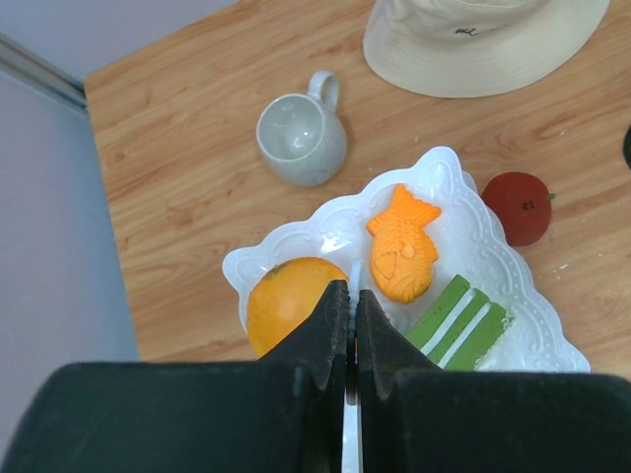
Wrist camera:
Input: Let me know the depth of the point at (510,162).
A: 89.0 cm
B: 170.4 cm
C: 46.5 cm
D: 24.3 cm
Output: C
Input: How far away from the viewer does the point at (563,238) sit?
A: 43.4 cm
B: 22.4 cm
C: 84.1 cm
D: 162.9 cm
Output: A
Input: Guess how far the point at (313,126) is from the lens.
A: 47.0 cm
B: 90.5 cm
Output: A
